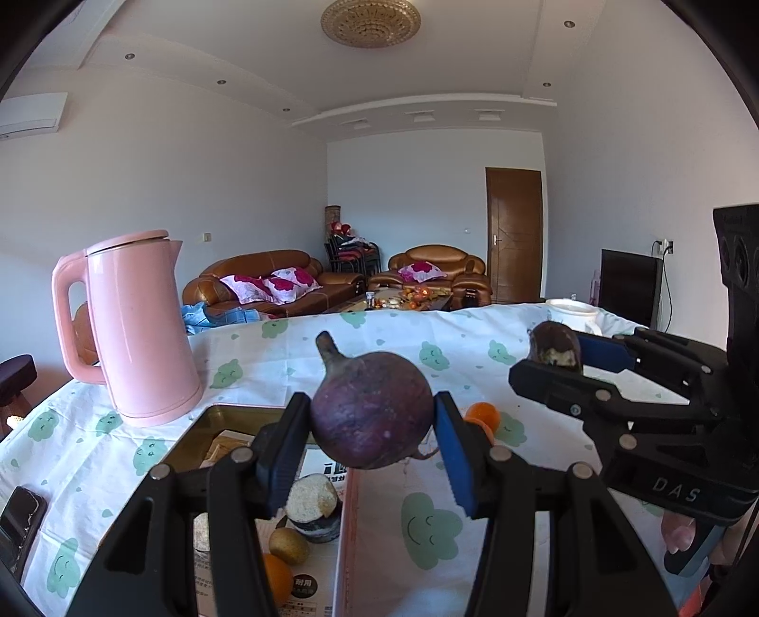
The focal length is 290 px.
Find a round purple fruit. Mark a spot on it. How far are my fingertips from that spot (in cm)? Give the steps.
Where the fingertips would meet: at (370, 400), depth ≈ 13.1 cm
Round purple fruit: at (373, 409), depth ≈ 9.5 cm
Ahead = object depth - fingertip depth = 9.5 - 13.1 = -3.6 cm
Right of the fingertips ≈ 0.1 cm
Down from the fingertips ≈ -0.6 cm
Straight-line distance = √(ahead² + right² + down²) = √((-3.6)² + 0.1² + (-0.6)²) = 3.7 cm
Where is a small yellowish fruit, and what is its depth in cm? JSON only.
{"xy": [290, 546], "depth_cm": 13.2}
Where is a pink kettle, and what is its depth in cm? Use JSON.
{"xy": [138, 328], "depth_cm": 25.2}
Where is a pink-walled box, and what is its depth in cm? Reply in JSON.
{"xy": [346, 533], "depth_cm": 12.9}
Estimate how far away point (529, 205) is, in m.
3.588
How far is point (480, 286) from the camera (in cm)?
329.3
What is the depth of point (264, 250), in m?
3.318
